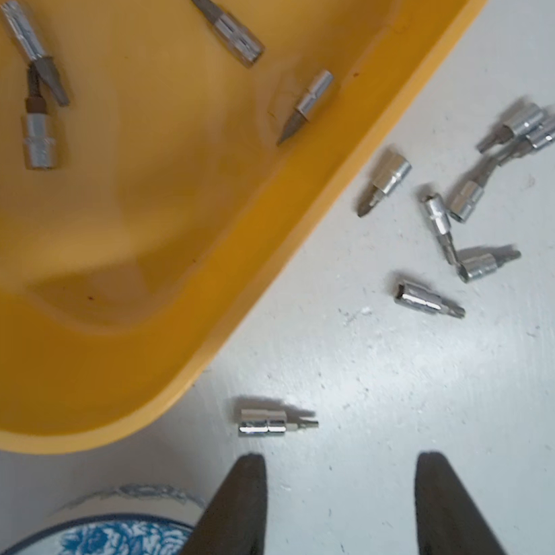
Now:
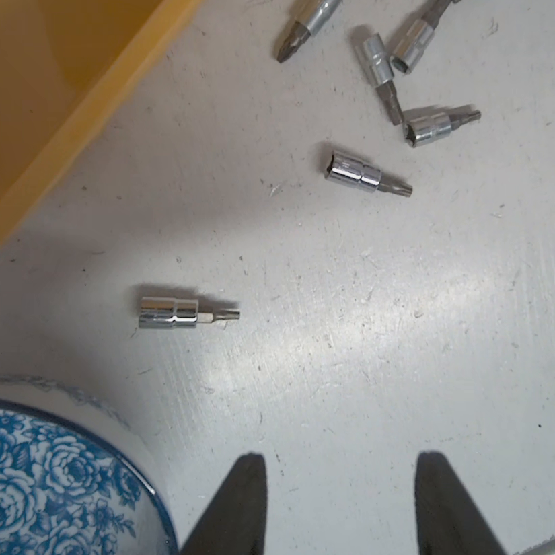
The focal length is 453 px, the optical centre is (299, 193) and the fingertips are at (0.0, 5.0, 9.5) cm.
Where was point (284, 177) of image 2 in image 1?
[358, 307]
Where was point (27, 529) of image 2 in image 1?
out of view
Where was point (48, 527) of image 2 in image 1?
out of view
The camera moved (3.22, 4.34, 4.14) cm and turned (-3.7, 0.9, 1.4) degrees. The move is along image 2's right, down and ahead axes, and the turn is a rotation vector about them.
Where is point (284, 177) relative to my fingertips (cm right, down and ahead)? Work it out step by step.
Same point in image 1: (358, 307)
Lens distortion: small, but non-square pixels can throw off triangulation
Depth by eye ≈ 18.6 cm
Right of the camera = (x - centre x) · depth / focal length = (284 - 299) · 18.6 / 453 = -0.6 cm
Down from the camera = (y - centre y) · depth / focal length = (177 - 193) · 18.6 / 453 = -0.7 cm
Offset = (right, down, depth) - fingertips = (-0.6, -0.7, 18.6) - (0.0, 5.0, 9.5) = (-0.6, -5.7, 9.1) cm
Would the fingertips close on that exact spot? no
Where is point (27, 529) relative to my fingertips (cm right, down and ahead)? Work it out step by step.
Same point in image 1: out of view, so can't triangulate
Depth by eye ≈ 16.9 cm
Right of the camera ≈ -10.3 cm
Down from the camera ≈ 11.8 cm
Offset = (right, down, depth) - fingertips = (-10.3, 11.8, 16.9) - (0.0, 5.0, 9.5) = (-10.3, 6.8, 7.4) cm
Would the fingertips close on that exact spot? no
